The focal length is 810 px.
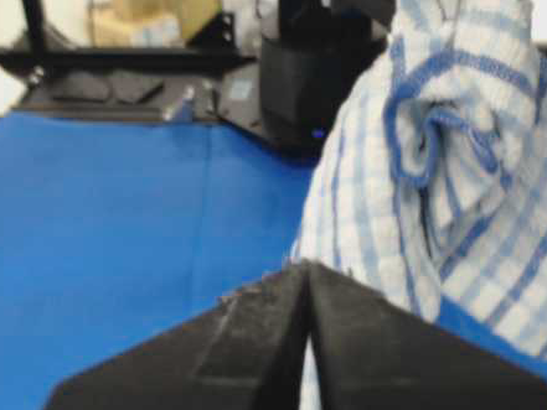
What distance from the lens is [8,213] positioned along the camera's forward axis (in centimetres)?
65.3

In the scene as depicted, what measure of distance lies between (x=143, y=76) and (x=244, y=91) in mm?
137

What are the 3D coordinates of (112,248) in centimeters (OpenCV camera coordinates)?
(-12.1, 3.3, 61.2)

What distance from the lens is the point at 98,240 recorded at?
0.620 meters

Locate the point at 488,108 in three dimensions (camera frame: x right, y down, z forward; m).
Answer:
(0.064, -0.029, 0.240)

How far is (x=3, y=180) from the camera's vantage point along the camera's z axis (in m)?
0.696

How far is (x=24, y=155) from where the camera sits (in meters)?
0.729

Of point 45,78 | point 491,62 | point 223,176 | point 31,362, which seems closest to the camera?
point 491,62

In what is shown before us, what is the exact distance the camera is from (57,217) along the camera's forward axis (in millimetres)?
648

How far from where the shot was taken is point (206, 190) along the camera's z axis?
26.60 inches

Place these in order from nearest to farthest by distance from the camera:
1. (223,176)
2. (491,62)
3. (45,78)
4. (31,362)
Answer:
(491,62) → (31,362) → (223,176) → (45,78)

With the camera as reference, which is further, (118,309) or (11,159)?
(11,159)

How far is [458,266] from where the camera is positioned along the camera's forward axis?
0.285m

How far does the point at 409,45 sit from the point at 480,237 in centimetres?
7.7

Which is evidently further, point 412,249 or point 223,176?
point 223,176

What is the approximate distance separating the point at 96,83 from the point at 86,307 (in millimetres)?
371

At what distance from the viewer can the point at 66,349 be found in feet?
1.708

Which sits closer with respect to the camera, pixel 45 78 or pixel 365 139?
pixel 365 139

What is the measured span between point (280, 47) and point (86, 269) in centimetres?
25.9

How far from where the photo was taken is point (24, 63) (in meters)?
0.916

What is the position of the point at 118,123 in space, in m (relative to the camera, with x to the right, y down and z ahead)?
(-0.147, -0.077, 0.781)

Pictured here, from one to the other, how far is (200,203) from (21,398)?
22.7cm

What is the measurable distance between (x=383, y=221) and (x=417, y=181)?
16 mm
